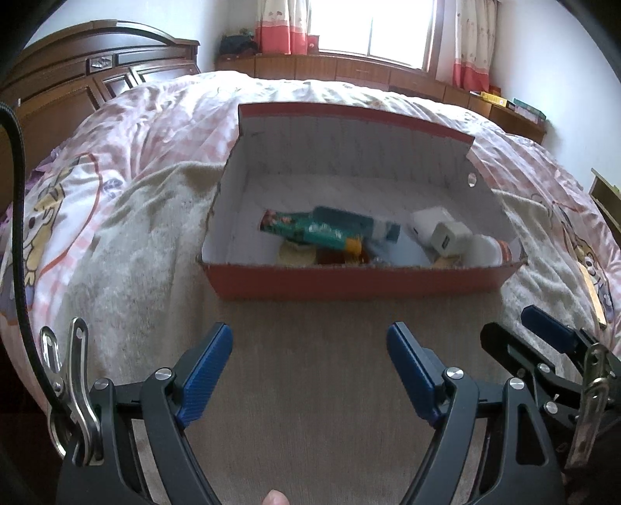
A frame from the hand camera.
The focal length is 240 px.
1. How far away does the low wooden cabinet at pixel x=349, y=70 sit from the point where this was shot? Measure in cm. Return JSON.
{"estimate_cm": 166.7}
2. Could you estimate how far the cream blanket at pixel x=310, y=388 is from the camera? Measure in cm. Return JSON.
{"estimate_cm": 14.2}
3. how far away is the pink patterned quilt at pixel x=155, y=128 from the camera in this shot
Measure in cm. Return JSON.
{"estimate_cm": 38.9}
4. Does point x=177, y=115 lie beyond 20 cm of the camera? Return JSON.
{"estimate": true}
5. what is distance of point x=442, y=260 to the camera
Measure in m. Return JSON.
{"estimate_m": 0.183}
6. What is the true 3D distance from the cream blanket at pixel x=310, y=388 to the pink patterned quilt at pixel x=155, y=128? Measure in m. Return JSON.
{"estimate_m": 0.572}
